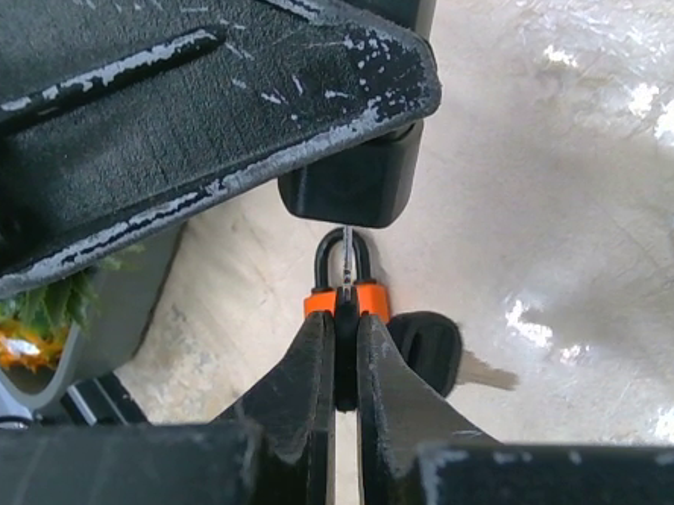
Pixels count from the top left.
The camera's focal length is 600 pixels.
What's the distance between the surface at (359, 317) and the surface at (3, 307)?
10.7 inches.
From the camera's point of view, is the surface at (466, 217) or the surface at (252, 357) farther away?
The surface at (252, 357).
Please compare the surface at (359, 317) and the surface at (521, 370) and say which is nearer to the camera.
The surface at (359, 317).
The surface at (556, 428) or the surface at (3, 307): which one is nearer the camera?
The surface at (556, 428).
